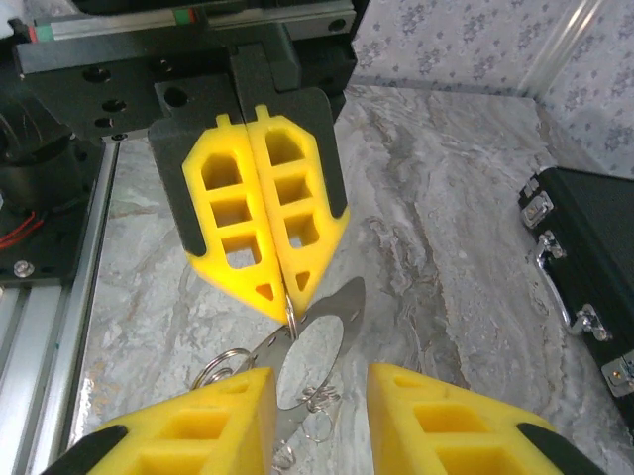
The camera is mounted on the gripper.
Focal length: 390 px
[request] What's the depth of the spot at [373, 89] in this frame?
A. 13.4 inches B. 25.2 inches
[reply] B
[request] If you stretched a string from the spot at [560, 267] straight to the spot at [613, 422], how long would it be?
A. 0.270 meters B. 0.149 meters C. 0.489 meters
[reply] B
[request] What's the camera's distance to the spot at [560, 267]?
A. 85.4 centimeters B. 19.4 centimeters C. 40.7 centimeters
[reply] C
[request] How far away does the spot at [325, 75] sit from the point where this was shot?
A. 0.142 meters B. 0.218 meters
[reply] A
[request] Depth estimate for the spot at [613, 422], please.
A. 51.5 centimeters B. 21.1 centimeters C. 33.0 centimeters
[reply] C
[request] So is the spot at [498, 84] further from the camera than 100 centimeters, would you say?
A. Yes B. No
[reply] B
